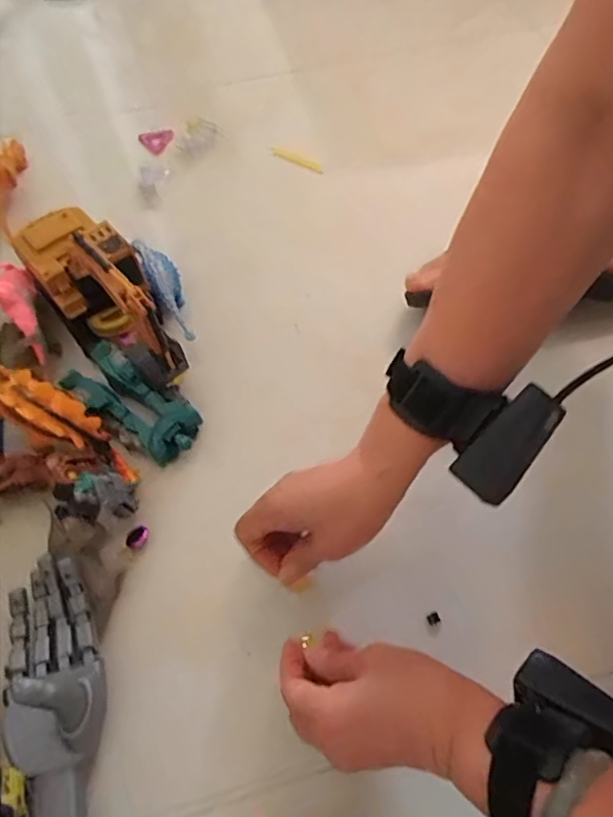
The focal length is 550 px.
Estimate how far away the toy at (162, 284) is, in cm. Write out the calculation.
Edges: (149, 246), (189, 340)
True size ≈ 10.5 cm
Size in the image = sqrt((189 - 149)^2 + (340 - 246)^2) = 102 px
Distance from the camera = focal length * true size / size in the image = 550 * 10.5 / 102 = 56.6 cm
